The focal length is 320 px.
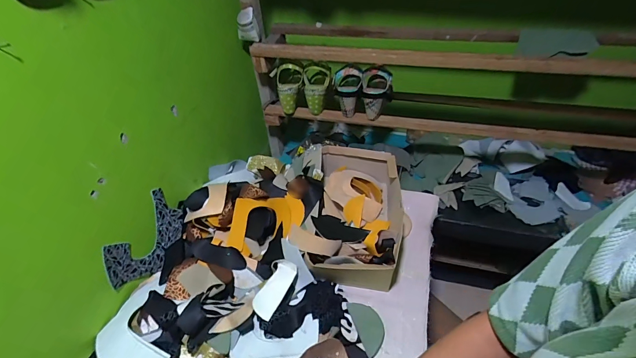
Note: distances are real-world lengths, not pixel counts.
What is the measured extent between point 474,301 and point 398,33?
1.183 m

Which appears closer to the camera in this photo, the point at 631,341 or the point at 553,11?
the point at 631,341

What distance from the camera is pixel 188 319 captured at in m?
0.582

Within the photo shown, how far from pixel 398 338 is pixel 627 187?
0.989 m

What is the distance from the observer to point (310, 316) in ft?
2.132

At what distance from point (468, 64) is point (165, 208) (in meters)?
0.811

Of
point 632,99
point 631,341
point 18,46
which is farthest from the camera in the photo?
point 632,99

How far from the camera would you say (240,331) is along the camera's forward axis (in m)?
0.611

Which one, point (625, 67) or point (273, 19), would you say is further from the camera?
point (273, 19)

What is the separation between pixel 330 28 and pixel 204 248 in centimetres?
71.3

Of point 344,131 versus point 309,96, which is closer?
point 309,96

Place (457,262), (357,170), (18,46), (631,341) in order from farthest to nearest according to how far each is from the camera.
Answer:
(457,262) > (357,170) > (18,46) > (631,341)

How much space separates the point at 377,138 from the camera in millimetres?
1345

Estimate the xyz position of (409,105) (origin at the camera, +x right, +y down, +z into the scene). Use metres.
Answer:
(0.311, -0.250, 1.105)

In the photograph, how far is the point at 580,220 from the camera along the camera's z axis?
0.970 m

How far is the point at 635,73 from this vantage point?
731 millimetres

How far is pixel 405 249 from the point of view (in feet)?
2.515

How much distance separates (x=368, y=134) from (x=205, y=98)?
26.23 inches

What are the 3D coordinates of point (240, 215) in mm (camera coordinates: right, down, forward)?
(-179, 84, 752)

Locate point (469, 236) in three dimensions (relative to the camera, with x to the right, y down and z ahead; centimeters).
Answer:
(47.1, 17.9, 100.9)

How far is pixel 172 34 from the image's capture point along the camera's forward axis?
75.4 cm

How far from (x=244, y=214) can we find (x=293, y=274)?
0.190 meters

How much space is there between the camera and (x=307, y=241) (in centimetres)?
63.3
